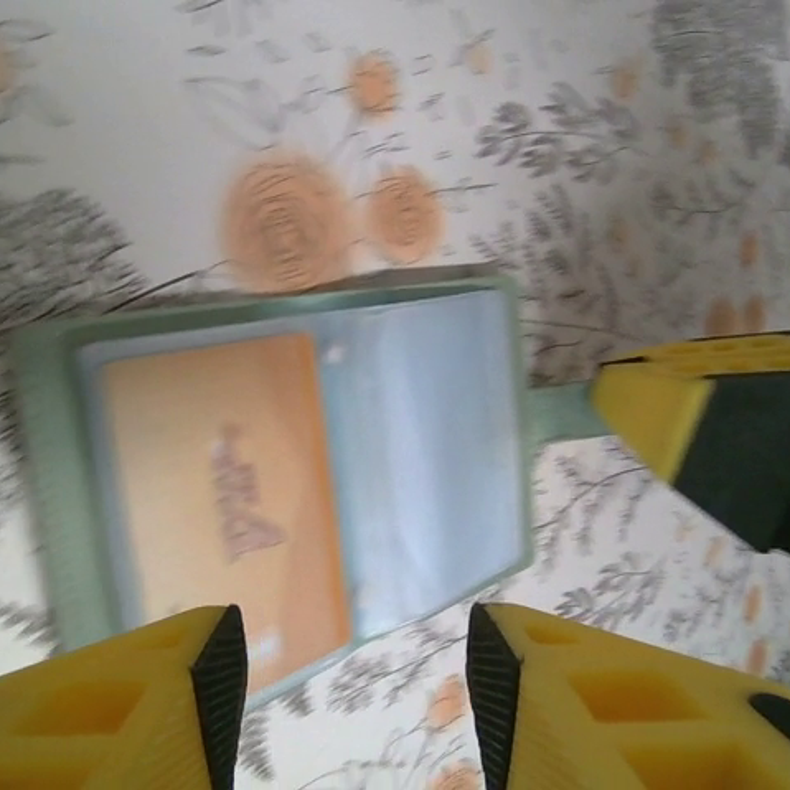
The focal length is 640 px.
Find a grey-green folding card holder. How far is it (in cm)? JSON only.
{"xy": [51, 396], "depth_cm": 13.8}
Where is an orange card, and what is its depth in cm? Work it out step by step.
Position in the image: (220, 452)
Endpoints: (205, 348), (256, 689)
Size in pixels = sqrt((256 - 205)**2 + (689 - 348)**2) = 345 px
True size ~ 8.6 cm
Depth = focal length * true size / size in pixels = 640 * 8.6 / 345 = 16.0 cm
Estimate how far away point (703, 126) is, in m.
0.307
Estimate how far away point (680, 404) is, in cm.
18.8
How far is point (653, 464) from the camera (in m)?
0.196
